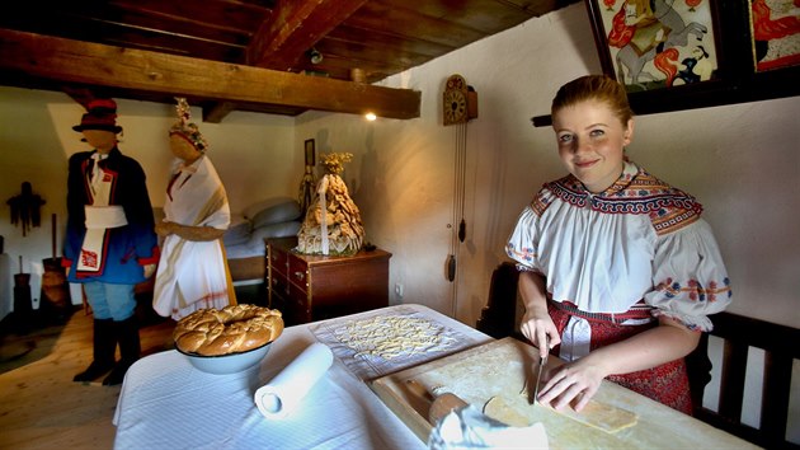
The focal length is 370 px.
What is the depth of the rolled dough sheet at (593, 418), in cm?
63.1
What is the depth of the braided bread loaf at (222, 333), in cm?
79.1
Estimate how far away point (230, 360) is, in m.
0.771
